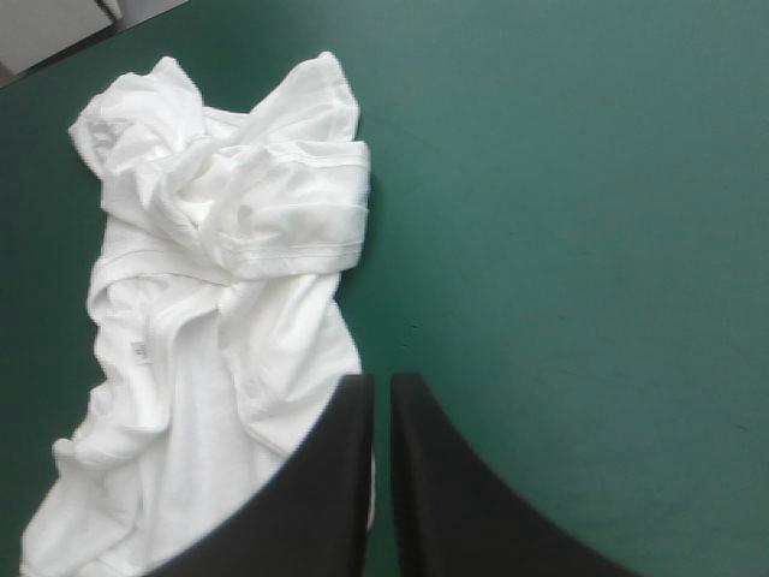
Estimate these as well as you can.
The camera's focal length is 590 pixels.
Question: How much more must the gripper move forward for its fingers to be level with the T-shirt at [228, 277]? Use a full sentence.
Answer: Along the gripper's pointing direction, the T-shirt at [228, 277] lies ahead of the fingertips by 11.0 inches.

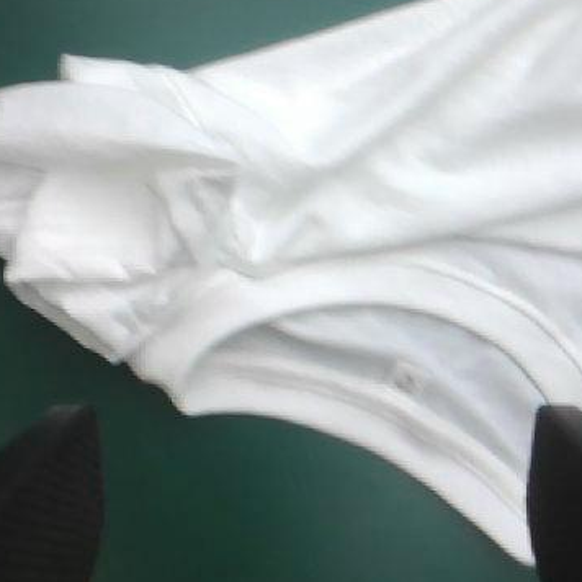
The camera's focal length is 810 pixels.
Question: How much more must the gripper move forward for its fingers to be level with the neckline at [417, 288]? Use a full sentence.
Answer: Along the gripper's pointing direction, the neckline at [417, 288] lies ahead of the fingertips by 8.0 inches.

